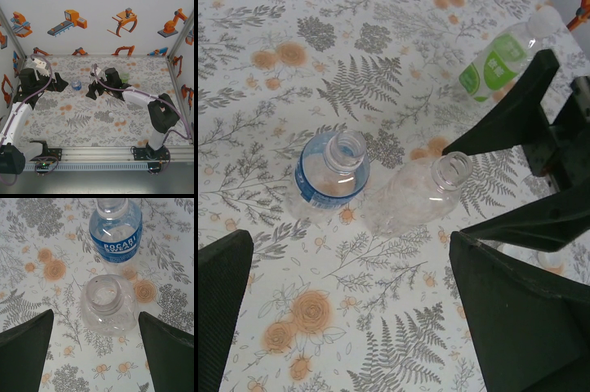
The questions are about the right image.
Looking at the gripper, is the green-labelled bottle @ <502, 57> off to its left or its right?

right

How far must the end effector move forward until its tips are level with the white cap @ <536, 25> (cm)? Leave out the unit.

33.4

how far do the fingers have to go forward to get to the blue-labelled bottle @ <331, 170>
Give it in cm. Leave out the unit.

10.3

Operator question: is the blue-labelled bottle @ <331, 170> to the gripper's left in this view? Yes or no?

yes

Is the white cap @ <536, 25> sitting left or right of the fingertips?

right

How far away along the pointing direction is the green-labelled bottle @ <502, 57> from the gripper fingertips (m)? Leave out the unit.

0.338

